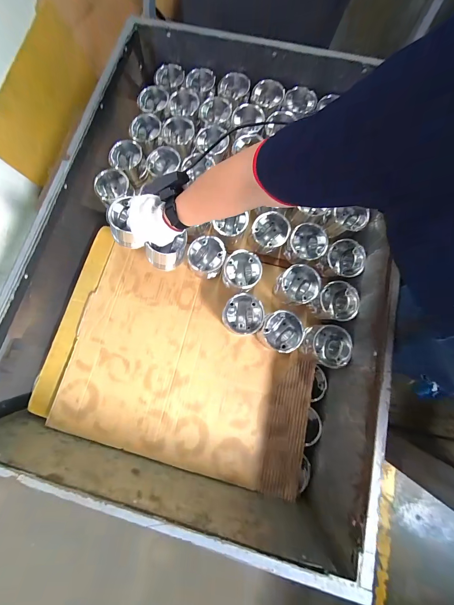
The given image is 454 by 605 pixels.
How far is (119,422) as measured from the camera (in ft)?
2.025

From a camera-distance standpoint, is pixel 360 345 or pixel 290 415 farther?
pixel 290 415

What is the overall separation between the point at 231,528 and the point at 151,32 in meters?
1.177

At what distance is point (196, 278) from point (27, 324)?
3.042 ft

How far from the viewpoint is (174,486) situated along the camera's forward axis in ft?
1.800

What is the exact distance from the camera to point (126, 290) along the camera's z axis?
0.655m

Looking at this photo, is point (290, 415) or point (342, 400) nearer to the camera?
point (342, 400)

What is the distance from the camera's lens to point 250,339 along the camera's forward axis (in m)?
0.675

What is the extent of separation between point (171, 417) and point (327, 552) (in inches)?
14.33

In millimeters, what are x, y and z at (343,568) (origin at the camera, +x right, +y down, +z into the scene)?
(183, 424, 492)

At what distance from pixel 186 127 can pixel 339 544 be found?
100.7 cm

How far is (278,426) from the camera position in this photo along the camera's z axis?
0.670 metres

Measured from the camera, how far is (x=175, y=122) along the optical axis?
65.0 centimetres

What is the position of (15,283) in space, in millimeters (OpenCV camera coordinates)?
(-453, -46, 493)

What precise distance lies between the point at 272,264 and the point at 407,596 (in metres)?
1.355

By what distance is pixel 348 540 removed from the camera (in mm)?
508

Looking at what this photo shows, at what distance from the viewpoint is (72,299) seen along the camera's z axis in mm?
654

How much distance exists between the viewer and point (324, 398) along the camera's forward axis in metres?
0.700

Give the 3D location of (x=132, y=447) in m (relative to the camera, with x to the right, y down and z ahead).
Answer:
(-0.224, 0.321, 0.609)

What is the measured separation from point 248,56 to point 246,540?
1102 millimetres

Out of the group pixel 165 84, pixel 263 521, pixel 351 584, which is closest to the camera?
pixel 351 584

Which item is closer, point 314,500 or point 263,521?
point 263,521

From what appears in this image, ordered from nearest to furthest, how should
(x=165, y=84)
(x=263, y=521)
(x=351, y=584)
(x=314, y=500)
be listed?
(x=351, y=584), (x=263, y=521), (x=314, y=500), (x=165, y=84)
